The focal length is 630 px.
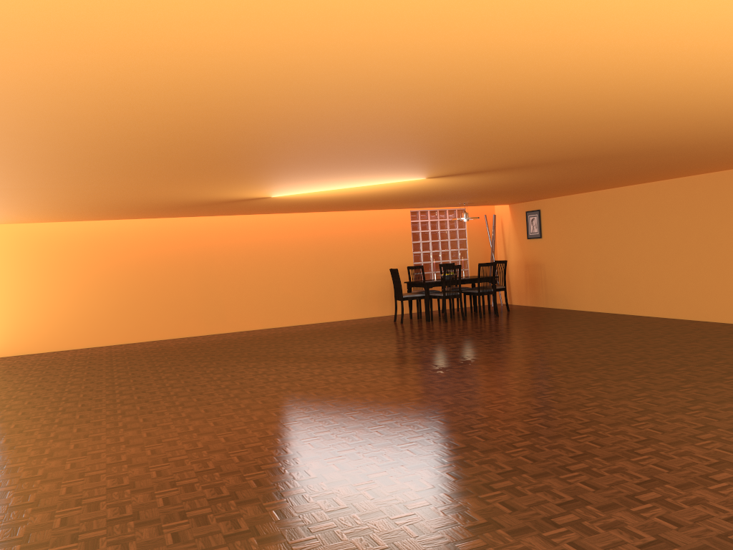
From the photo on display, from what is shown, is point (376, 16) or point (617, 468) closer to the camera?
point (376, 16)

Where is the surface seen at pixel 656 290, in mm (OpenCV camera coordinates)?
(3690, 196, 8069)

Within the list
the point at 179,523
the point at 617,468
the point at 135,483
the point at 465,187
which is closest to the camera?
the point at 179,523

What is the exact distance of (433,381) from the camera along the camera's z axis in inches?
200

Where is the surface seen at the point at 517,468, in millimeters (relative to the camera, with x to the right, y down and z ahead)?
(718, 915, 3012)

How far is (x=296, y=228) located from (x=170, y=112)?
716 centimetres

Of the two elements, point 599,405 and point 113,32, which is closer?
point 113,32

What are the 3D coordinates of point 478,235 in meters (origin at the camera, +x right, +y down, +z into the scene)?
(1.96, -0.70, 11.12)

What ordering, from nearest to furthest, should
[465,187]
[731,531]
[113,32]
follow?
[113,32]
[731,531]
[465,187]

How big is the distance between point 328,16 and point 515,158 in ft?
11.2

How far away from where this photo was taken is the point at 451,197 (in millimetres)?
8341

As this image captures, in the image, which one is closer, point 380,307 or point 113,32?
point 113,32

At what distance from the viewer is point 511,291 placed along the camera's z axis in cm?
1096

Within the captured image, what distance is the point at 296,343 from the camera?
7842 mm

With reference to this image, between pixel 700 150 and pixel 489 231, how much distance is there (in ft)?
19.0

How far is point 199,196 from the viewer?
619cm

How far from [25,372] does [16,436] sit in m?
3.04

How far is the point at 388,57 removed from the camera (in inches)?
84.0

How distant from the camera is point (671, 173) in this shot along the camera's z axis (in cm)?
702

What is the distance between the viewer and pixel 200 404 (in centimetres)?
479

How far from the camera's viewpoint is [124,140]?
3221 mm

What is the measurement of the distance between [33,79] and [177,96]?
0.50 m

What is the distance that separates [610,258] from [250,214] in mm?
5085
